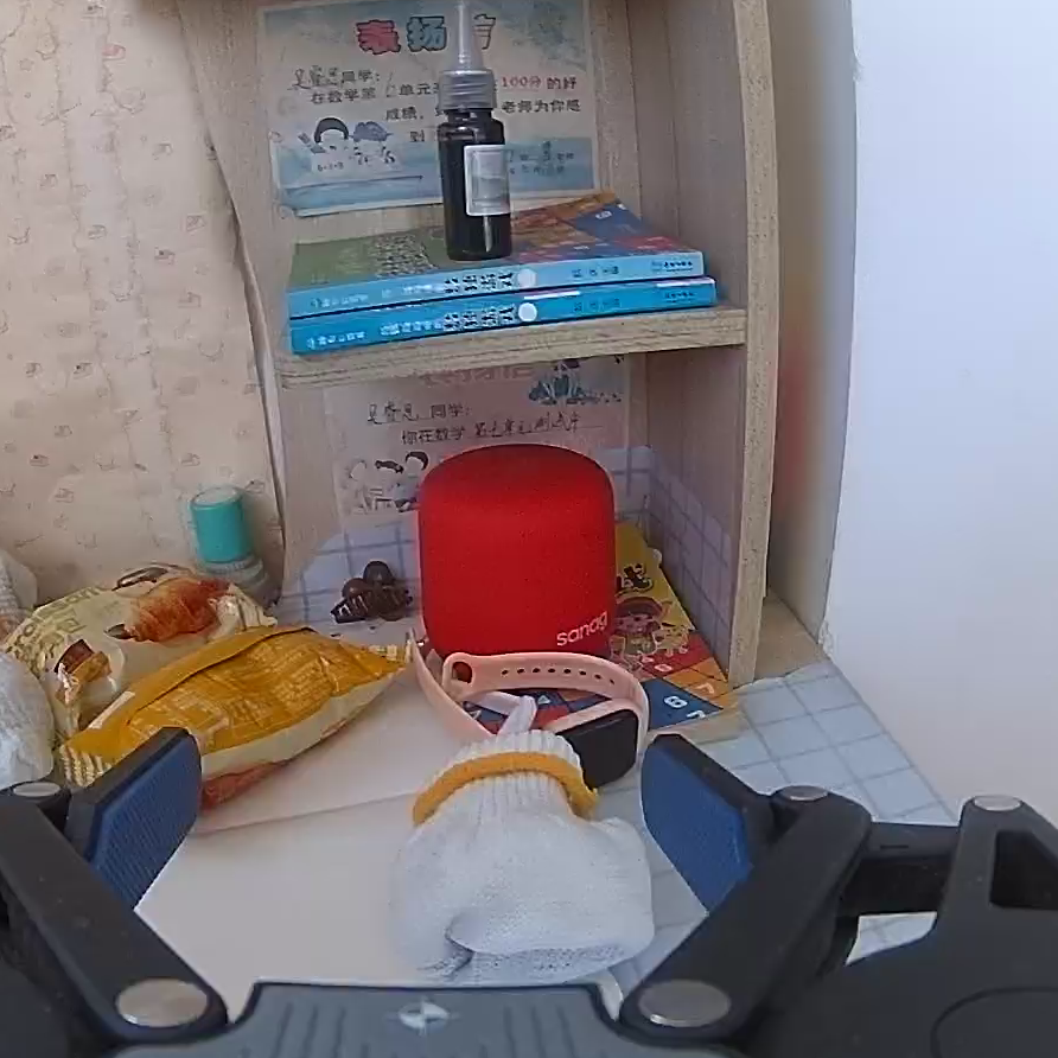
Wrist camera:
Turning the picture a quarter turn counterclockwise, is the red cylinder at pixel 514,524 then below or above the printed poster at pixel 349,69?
Above
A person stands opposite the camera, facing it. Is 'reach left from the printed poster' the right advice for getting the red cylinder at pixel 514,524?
Yes
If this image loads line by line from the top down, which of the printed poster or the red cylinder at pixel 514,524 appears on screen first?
The printed poster
